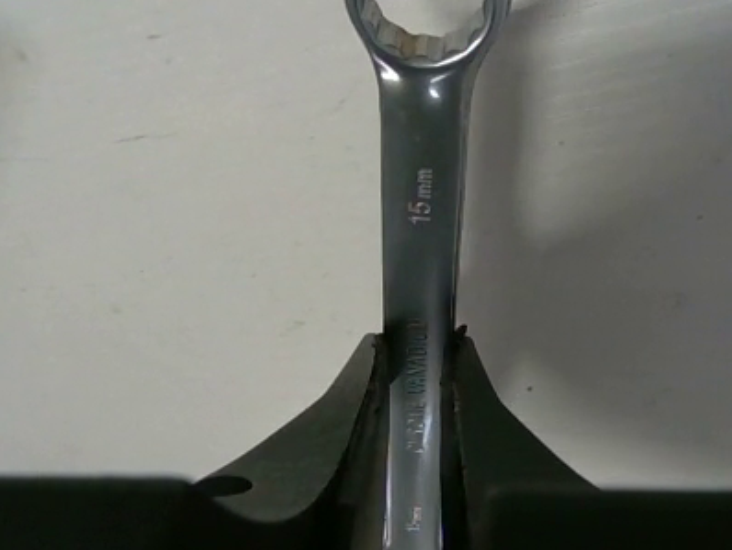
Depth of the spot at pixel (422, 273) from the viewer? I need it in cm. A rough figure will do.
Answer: approximately 13 centimeters
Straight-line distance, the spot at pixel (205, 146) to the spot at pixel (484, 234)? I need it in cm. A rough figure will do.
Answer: approximately 7 centimeters
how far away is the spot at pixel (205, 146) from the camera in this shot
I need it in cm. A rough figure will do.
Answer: approximately 17 centimeters
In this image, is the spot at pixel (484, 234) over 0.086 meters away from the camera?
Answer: yes
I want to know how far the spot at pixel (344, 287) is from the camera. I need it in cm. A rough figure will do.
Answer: approximately 18 centimeters
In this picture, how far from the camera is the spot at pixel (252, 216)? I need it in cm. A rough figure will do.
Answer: approximately 18 centimeters
